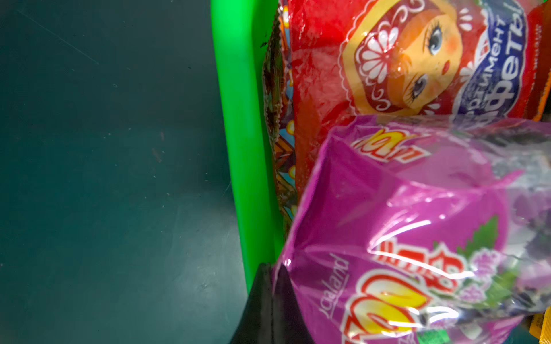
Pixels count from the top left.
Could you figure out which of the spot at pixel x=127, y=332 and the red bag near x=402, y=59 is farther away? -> It would be the spot at pixel x=127, y=332.
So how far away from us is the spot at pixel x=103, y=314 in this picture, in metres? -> Looks like 0.170m.
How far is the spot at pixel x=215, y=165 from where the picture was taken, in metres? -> The camera is 0.180m from the spot at pixel x=215, y=165.
